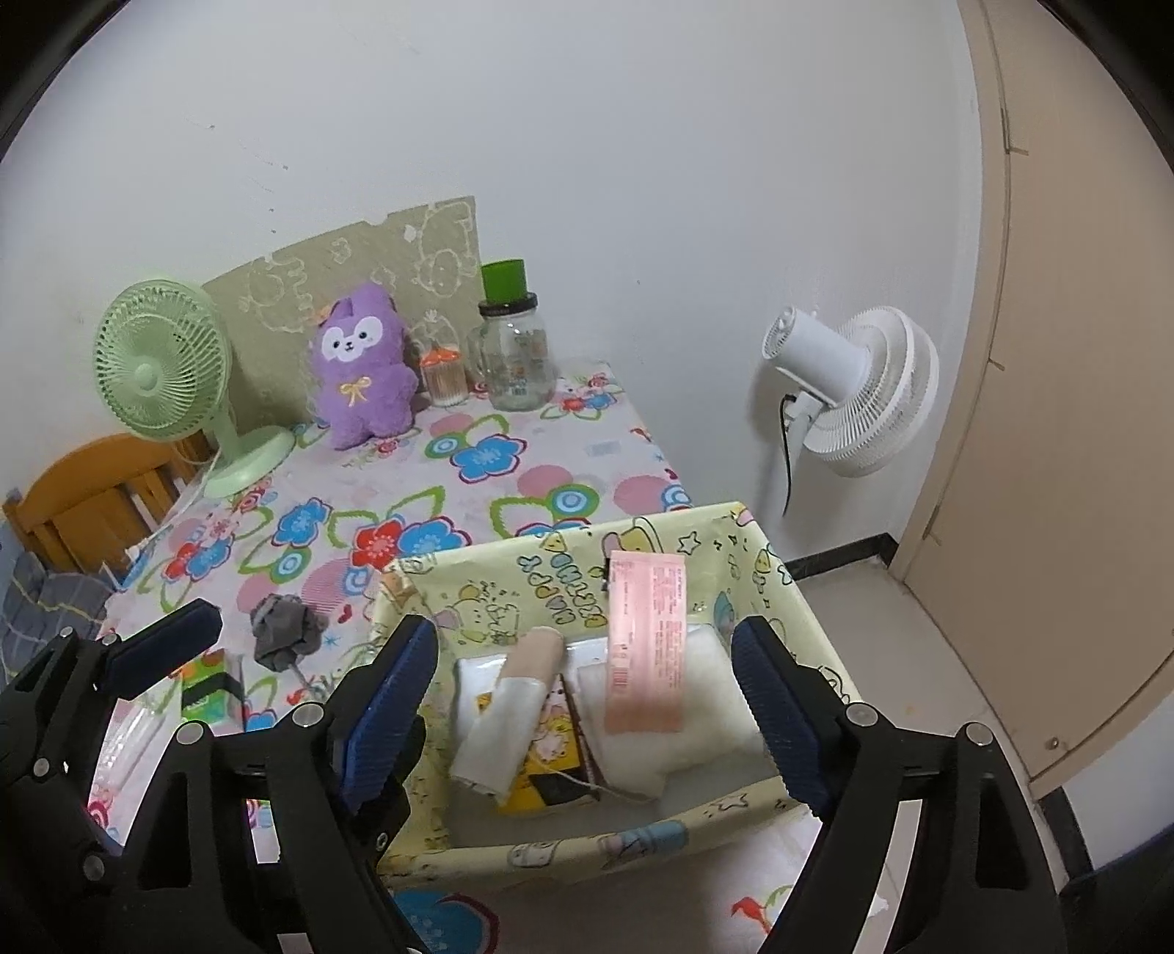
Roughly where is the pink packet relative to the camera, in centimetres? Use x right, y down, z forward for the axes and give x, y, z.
(3.2, 4.1, 22.7)
